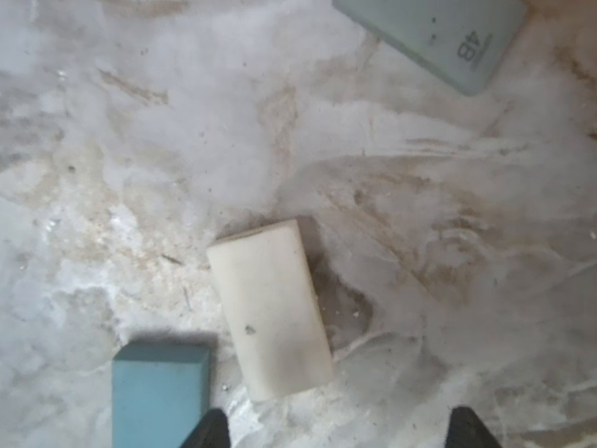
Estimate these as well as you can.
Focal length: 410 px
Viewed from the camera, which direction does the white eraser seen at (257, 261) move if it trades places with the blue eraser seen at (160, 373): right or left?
left

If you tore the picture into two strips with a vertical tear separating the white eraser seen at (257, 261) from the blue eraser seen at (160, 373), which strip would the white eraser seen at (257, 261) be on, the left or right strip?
right

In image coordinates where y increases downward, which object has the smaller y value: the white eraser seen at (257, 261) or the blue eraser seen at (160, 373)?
the white eraser

